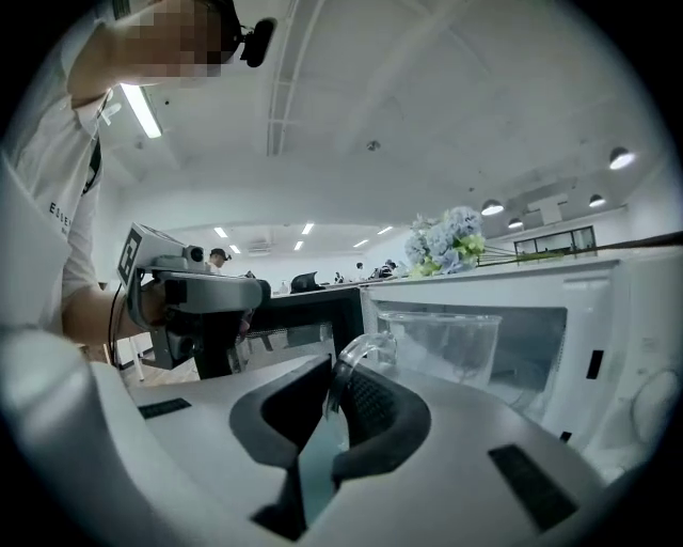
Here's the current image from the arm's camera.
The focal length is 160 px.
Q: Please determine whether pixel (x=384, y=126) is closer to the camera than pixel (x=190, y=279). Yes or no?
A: no
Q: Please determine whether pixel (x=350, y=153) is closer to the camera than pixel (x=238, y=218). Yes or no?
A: no
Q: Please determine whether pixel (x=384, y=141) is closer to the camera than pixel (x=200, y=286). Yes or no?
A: no
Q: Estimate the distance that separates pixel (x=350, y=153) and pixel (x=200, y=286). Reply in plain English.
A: The real-world distance between pixel (x=350, y=153) and pixel (x=200, y=286) is approximately 12 feet.
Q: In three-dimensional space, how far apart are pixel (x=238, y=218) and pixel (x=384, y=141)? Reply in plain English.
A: The distance separating pixel (x=238, y=218) and pixel (x=384, y=141) is roughly 10 feet.
